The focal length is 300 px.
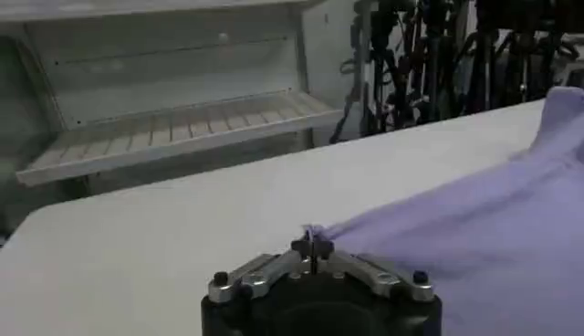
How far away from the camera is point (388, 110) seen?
115.6 centimetres

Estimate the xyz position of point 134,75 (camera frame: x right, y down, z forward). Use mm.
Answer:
(-563, -343, 1064)

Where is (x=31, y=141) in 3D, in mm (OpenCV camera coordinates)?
(-761, -87, 870)

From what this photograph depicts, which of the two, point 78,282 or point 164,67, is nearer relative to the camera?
point 78,282

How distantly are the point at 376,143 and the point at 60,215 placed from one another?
53.2 centimetres

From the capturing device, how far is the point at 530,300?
244 millimetres

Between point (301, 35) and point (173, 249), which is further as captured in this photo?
point (301, 35)

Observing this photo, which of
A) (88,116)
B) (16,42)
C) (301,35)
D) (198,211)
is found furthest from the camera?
(301,35)

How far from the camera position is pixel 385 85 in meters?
1.135

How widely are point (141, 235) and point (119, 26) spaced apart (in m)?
0.917

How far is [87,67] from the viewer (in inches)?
39.61

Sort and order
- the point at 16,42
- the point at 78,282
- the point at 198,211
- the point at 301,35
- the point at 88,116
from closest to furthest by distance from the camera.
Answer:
the point at 78,282 < the point at 198,211 < the point at 16,42 < the point at 88,116 < the point at 301,35

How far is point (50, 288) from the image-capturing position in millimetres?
311

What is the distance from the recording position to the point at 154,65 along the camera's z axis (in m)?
1.074

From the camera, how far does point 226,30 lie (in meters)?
1.112

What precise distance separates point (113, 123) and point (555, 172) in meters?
1.196

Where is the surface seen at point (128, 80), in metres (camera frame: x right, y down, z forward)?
(-0.585, -0.323, 1.063)

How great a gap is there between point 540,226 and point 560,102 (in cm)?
25.9

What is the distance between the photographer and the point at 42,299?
30.0 cm

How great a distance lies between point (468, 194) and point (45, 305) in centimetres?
45.7

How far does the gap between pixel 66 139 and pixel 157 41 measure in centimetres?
44.2

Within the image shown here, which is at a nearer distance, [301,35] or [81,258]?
[81,258]

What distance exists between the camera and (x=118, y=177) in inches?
44.99
